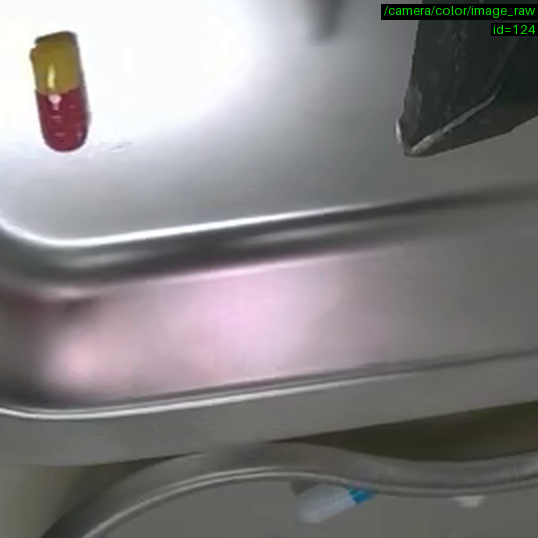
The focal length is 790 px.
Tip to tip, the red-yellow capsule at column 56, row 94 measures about 1.9 cm.
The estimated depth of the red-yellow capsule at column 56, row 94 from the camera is 12.8 cm.
